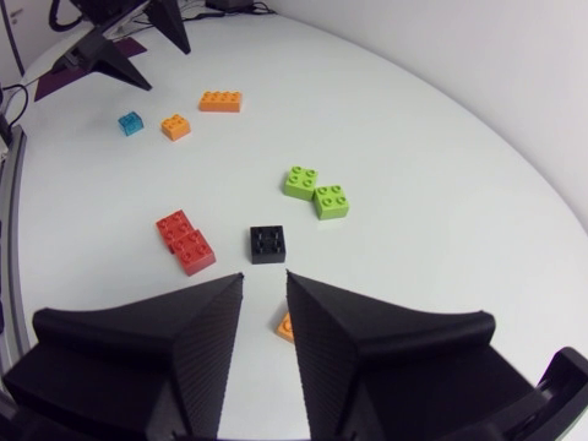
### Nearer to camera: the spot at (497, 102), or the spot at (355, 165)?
Closer: the spot at (355, 165)

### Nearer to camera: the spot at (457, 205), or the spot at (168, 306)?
Closer: the spot at (168, 306)

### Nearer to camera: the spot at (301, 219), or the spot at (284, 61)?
Closer: the spot at (301, 219)

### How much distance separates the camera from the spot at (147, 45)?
That's 23.9 inches.

